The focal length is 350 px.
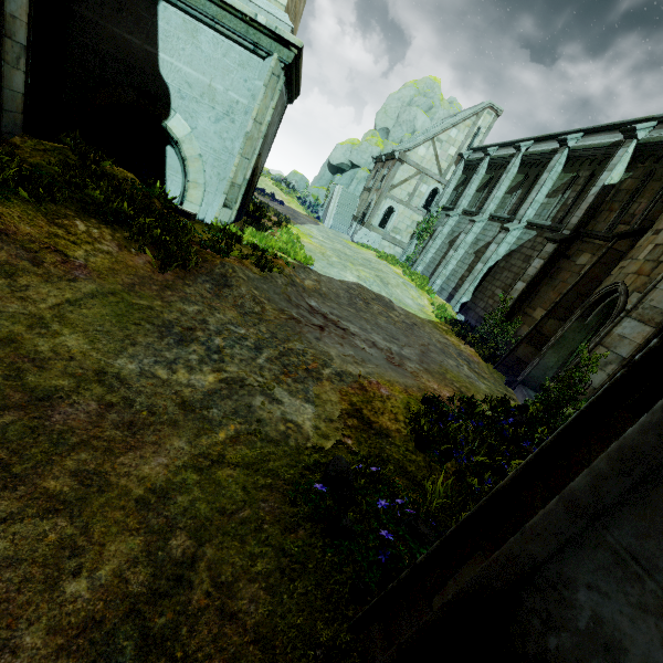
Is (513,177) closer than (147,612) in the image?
No

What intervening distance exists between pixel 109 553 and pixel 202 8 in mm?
10238

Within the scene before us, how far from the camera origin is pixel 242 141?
347 inches

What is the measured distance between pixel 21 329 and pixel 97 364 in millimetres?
854

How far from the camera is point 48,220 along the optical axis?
553 centimetres

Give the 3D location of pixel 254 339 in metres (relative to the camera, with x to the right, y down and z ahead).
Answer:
(-1.25, 0.13, 5.81)

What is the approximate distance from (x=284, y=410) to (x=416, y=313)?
1099cm

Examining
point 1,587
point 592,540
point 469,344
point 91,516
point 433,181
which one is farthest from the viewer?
point 433,181

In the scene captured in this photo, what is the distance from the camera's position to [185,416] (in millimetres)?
3830

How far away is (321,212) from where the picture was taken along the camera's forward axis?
3581 centimetres

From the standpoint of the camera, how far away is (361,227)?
28.3m

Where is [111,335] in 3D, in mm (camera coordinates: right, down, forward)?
(-2757, 46, 4442)

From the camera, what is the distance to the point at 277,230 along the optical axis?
46.4 feet

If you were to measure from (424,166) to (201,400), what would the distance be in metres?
28.2

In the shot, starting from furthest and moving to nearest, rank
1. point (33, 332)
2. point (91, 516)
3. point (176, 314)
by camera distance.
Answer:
1. point (176, 314)
2. point (33, 332)
3. point (91, 516)

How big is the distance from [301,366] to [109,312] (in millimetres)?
2802

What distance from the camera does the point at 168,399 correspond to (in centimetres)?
396

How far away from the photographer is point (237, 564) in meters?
2.76

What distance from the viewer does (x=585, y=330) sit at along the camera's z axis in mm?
10229

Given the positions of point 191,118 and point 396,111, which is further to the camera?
point 396,111

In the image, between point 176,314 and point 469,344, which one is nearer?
point 176,314

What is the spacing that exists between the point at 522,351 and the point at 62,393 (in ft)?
40.7

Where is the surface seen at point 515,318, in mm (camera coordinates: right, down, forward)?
(7608, -533, 14556)
